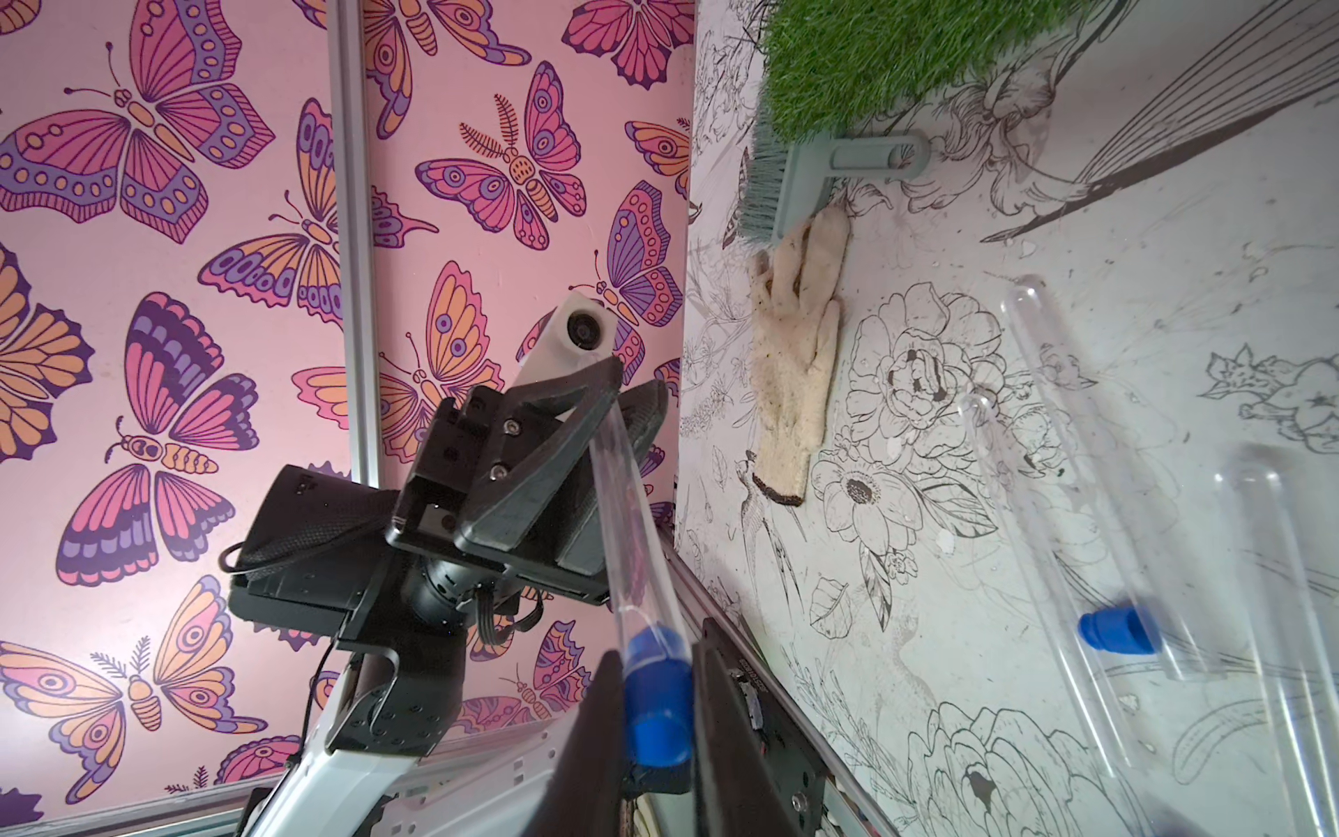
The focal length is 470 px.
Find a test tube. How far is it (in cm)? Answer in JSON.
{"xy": [657, 658], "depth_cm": 9.1}
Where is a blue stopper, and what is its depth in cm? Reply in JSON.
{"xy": [1113, 632], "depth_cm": 17.8}
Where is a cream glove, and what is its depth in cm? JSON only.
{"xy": [797, 312], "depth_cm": 36.3}
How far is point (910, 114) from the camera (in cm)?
27.7
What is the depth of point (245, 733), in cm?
60.9
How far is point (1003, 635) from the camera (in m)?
0.23
